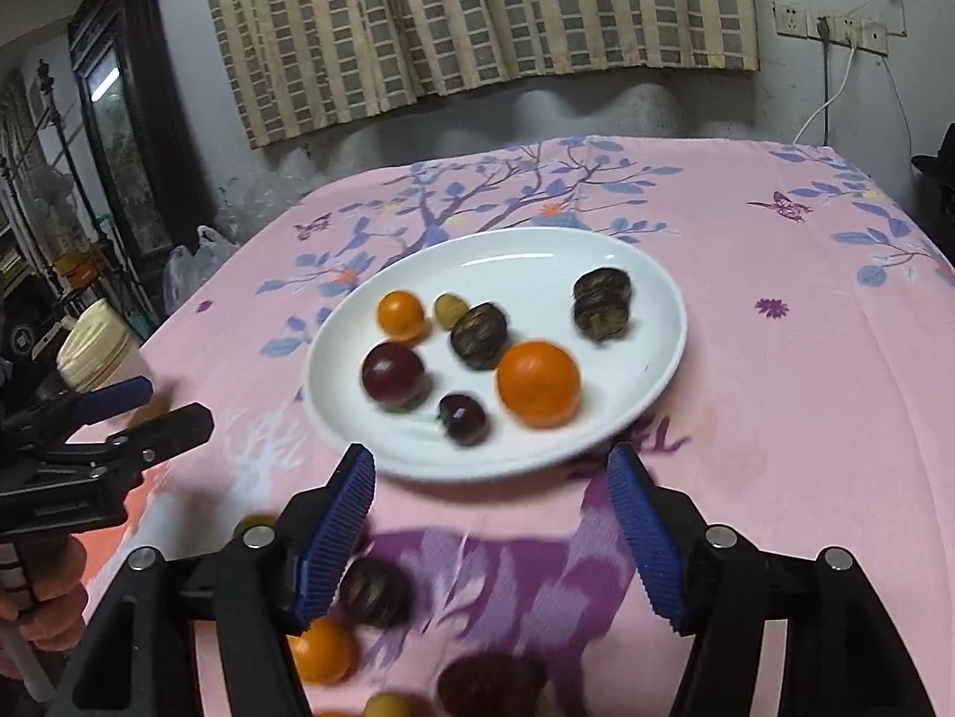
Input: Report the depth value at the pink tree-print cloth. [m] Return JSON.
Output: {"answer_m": 0.226}
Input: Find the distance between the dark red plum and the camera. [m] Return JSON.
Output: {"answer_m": 0.251}
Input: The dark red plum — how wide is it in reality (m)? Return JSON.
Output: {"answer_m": 0.040}
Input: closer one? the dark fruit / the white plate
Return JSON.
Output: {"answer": "dark fruit"}
